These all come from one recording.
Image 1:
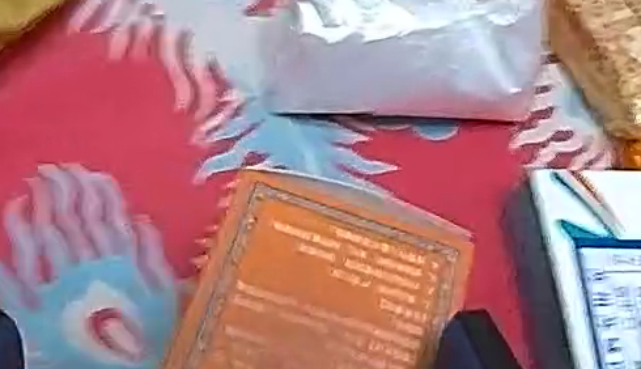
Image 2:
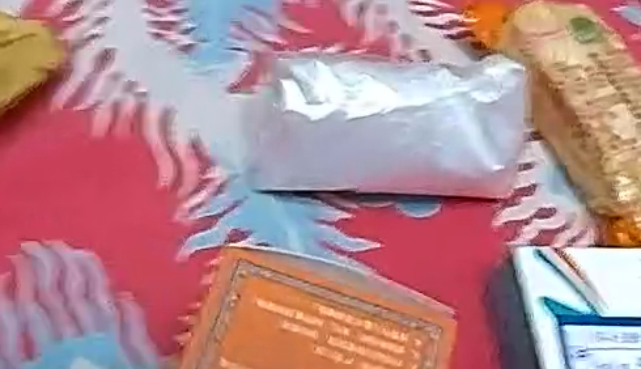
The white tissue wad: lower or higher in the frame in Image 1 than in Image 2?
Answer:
higher
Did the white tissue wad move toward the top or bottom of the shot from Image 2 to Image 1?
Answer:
top
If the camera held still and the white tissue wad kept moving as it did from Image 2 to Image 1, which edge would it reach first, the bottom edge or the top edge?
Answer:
the top edge
